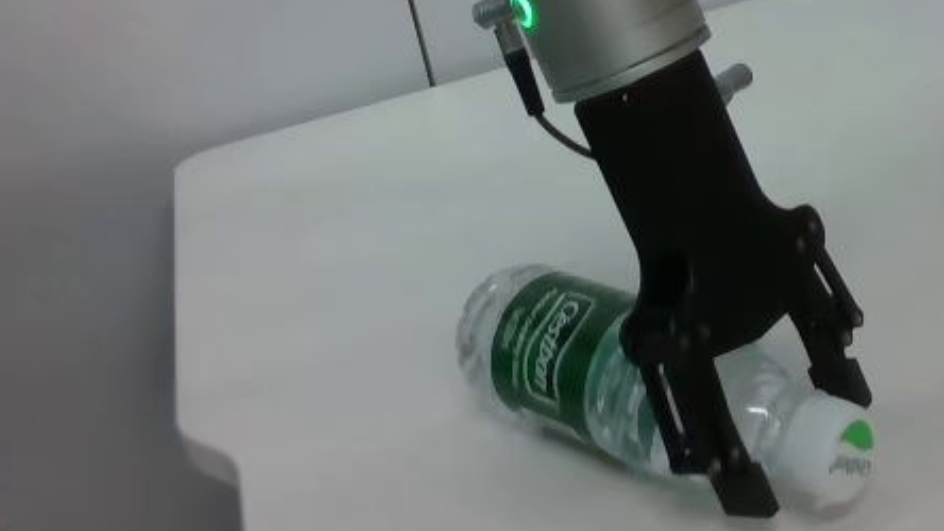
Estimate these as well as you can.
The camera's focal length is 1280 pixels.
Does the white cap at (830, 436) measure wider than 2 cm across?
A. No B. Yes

B

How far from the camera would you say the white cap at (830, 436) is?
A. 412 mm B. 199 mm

A

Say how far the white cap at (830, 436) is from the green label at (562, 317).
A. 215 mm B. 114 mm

B

